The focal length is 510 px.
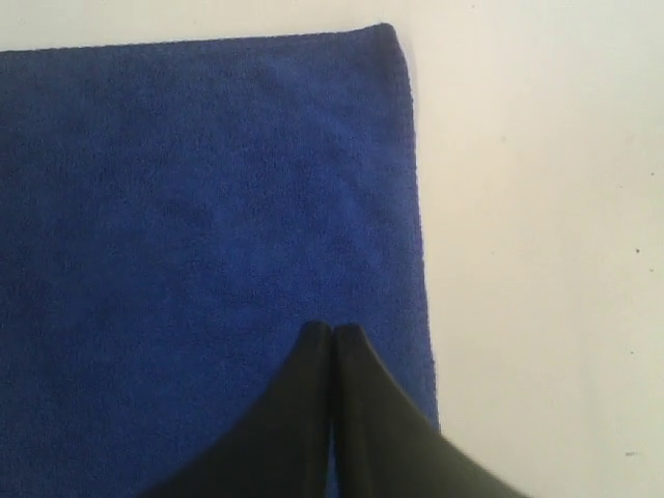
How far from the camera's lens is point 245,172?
0.733ft

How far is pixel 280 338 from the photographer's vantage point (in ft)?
0.69

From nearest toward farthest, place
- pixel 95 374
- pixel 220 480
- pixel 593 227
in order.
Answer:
pixel 220 480
pixel 95 374
pixel 593 227

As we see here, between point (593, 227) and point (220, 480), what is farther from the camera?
point (593, 227)

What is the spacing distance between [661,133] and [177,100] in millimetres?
228

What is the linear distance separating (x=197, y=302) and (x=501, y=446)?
0.456 ft

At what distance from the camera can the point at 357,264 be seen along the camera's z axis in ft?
0.72

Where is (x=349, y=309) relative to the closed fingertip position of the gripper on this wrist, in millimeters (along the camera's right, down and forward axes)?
(8, 3, 95)

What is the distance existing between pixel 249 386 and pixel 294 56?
0.481 feet

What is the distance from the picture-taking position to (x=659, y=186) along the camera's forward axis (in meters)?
0.24

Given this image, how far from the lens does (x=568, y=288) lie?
229 millimetres

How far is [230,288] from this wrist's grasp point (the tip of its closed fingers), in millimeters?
102

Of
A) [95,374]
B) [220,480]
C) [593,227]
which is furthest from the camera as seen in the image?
[593,227]

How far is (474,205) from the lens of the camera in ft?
0.76

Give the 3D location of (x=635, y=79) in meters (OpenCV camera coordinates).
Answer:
(0.149, -0.072, 0.253)

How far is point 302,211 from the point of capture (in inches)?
8.74

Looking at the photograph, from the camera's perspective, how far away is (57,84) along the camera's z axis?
223 millimetres

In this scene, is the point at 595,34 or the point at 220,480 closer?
the point at 220,480

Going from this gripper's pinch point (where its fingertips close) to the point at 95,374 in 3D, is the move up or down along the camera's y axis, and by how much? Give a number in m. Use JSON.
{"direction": "down", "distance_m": 0.026}

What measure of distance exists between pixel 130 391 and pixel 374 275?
108 mm

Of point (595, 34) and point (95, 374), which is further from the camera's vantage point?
point (595, 34)

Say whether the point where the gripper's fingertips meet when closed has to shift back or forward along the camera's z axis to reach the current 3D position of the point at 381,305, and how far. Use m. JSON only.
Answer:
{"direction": "forward", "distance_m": 0.097}

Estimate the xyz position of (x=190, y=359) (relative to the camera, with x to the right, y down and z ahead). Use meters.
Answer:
(-0.056, 0.053, 0.206)

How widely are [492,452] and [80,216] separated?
19.6 cm

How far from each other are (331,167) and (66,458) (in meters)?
0.15

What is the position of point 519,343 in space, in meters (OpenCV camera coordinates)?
(0.081, 0.050, 0.222)

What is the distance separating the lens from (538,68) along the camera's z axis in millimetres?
249
